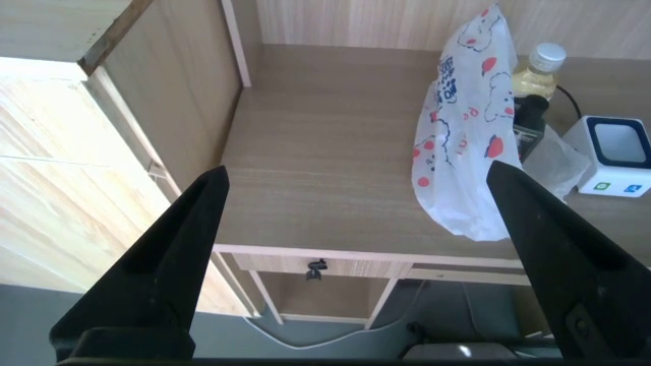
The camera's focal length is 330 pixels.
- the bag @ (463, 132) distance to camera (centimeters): 45.6
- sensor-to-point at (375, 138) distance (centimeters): 58.3
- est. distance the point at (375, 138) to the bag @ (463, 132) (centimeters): 16.1
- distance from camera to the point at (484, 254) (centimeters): 46.3
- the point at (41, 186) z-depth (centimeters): 47.0
